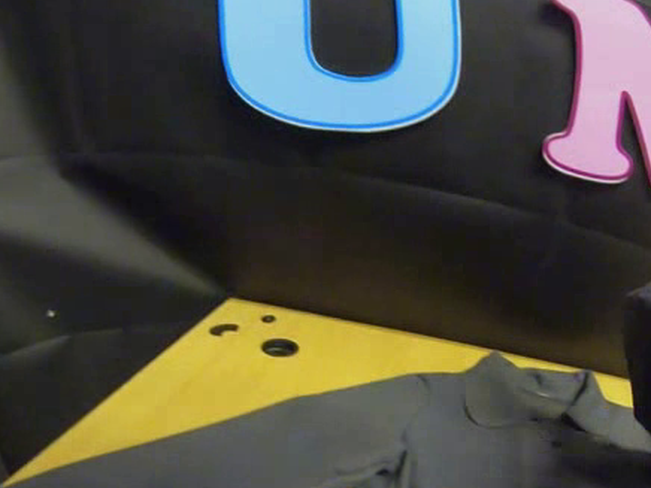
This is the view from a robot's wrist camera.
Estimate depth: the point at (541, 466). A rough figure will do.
43 centimetres

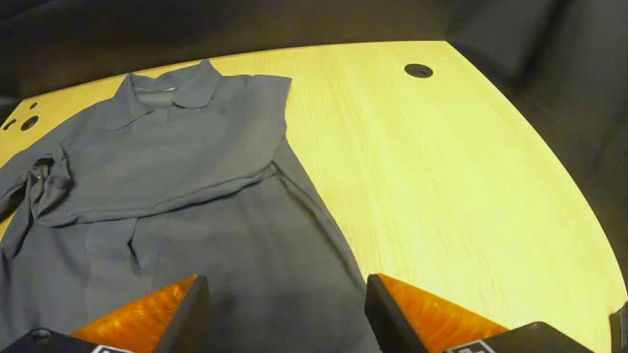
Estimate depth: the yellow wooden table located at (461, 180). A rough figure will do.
36 centimetres

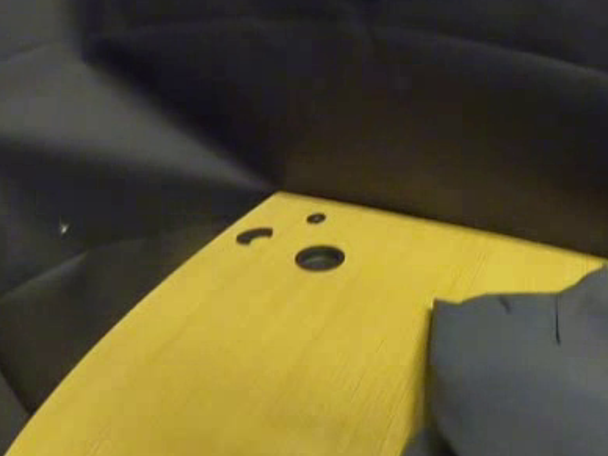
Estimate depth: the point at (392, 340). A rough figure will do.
42 centimetres

